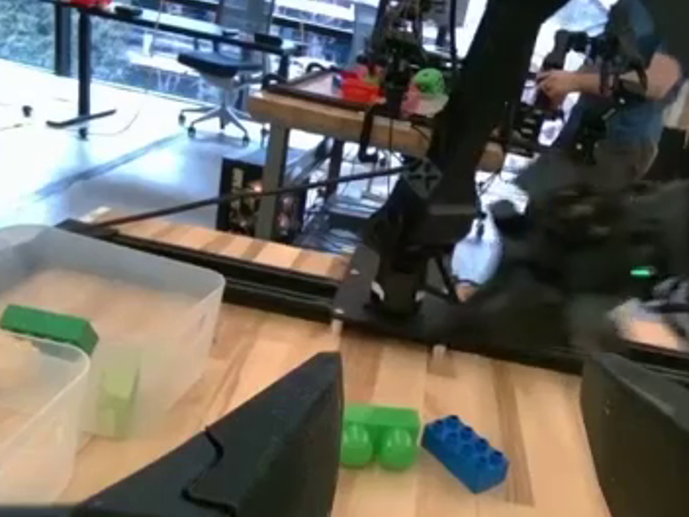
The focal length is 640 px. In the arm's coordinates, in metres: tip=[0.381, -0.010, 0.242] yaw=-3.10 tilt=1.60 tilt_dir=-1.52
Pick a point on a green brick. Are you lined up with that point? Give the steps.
Green brick: at (376, 441)
Going straight down, the gripper lands: below the image
Error right in the image ≈ 0.001 m
Error up in the image ≈ 0.305 m
Image right, in the arm's axes = (cos(yaw), sin(yaw)) = (cos(-3.10), sin(-3.10)) = (-0.999, -0.042)
Image up, in the arm's axes = (-sin(yaw), cos(yaw)) = (0.042, -0.999)
Move = error right × image right + error up × image up = 0.001 × (-0.999, -0.042) + 0.305 × (0.042, -0.999) = (0.012, -0.305) m
New position = tip + move = (0.381, -0.010) + (0.012, -0.305) = (0.393, -0.315) m
Distance to move = √(0.012² + (-0.305)²) = 0.305 m
Lined up (within 0.02 m)? 0.305 ≥ 0.02, so no
